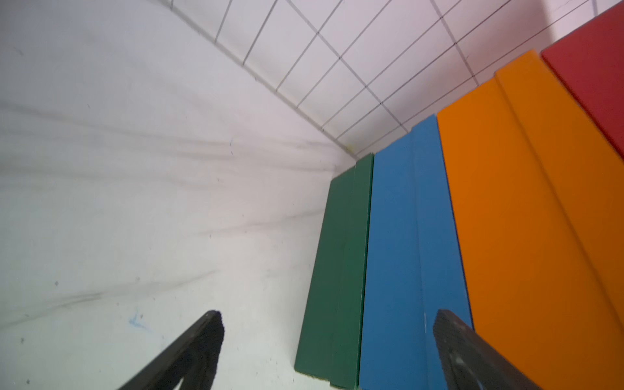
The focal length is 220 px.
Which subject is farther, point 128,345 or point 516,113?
point 516,113

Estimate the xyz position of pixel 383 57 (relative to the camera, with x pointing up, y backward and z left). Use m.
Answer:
(0.246, -0.418, -0.122)

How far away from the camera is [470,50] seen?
0.391 meters

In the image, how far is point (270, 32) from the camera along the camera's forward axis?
15.84 inches

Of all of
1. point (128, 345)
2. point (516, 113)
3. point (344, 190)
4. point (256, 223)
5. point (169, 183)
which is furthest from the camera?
point (344, 190)

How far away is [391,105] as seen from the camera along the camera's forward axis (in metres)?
0.493

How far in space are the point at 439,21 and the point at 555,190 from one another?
1.079 ft

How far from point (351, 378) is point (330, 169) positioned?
357 mm

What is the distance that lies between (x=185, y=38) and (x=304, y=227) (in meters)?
0.362

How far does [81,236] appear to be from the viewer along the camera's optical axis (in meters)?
0.212

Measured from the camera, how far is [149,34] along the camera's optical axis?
1.074ft

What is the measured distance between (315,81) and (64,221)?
433 mm

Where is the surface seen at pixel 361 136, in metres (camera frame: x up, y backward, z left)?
(0.144, -0.574, -0.112)

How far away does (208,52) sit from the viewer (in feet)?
1.273

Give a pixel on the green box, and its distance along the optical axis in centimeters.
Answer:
(334,270), 32.9 centimeters

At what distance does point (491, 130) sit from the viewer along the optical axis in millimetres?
243

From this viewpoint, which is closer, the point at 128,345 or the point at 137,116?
the point at 128,345

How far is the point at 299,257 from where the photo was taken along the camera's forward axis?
37.3 centimetres
